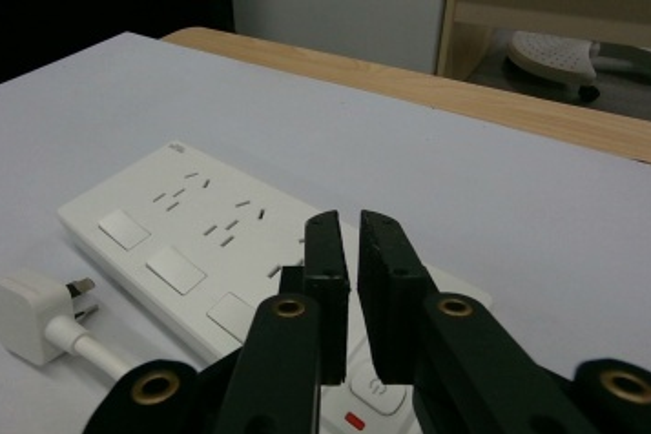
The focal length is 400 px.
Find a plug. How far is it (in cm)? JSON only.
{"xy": [41, 332], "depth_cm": 16.1}
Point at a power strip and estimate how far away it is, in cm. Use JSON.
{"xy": [185, 227], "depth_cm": 19.9}
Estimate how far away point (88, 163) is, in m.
0.29
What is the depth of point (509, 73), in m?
1.59
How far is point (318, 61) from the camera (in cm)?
43.9
